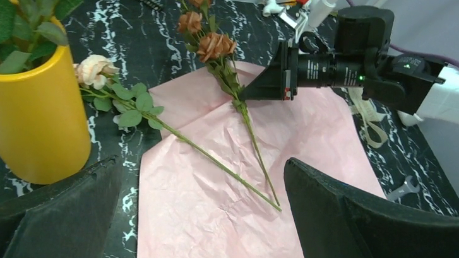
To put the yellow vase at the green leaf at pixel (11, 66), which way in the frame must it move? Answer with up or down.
Up
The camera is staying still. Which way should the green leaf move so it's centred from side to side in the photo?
Right
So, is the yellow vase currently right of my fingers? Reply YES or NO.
NO
